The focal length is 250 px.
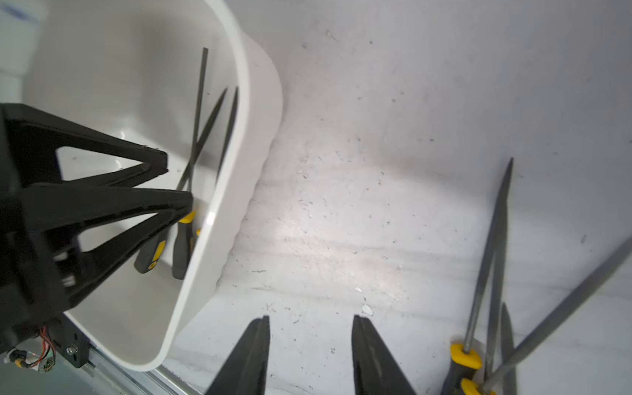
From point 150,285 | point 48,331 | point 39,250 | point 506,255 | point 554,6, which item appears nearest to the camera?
point 39,250

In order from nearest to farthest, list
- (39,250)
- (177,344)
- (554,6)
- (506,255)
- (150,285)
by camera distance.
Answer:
(39,250)
(554,6)
(506,255)
(150,285)
(177,344)

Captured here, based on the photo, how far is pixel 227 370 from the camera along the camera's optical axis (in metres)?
0.069

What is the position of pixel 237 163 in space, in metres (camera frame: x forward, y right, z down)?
(0.126, -0.040, -0.016)

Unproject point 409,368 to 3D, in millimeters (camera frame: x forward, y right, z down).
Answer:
(189, 69, 116)

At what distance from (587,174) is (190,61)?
26.2 cm

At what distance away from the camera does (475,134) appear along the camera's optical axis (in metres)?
0.144

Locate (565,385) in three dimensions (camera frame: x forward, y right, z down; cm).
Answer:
(15.8, 15.2, 10.7)

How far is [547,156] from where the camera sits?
13.7 cm

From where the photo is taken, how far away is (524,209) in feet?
0.476

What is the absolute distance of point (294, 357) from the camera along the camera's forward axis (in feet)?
0.724

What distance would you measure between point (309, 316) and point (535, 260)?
155mm

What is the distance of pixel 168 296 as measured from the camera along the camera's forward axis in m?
0.236

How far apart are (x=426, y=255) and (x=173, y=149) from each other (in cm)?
21.3

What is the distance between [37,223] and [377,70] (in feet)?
0.592

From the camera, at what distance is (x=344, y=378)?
0.209 meters

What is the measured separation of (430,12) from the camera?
0.454 ft

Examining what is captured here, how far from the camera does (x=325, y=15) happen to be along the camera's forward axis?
15.4 centimetres

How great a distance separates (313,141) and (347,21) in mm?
72

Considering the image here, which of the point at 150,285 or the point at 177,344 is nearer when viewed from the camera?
the point at 150,285

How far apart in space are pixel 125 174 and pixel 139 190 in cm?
5.9

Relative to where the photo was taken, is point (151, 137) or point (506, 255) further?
point (151, 137)

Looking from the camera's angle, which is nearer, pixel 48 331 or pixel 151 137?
pixel 151 137
